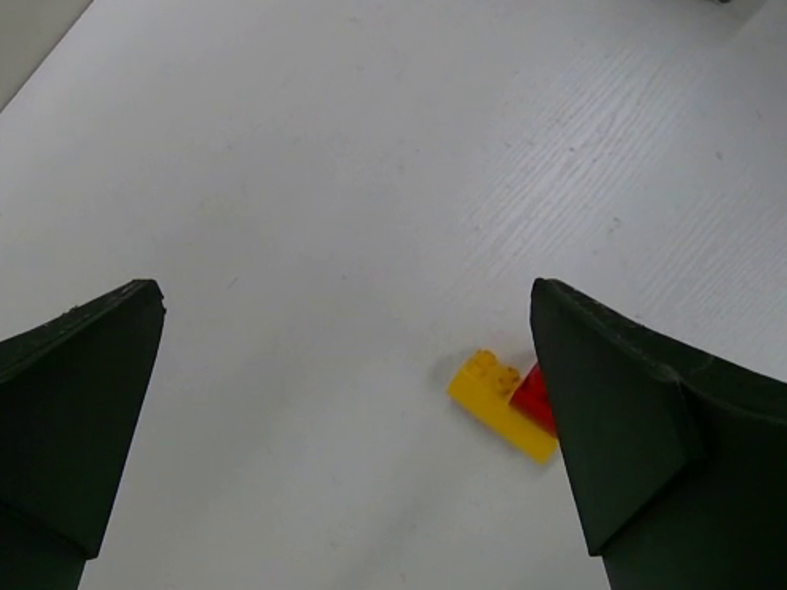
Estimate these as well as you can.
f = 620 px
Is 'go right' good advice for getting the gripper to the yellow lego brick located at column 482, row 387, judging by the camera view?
yes
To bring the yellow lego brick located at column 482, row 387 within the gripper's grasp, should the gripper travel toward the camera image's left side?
no
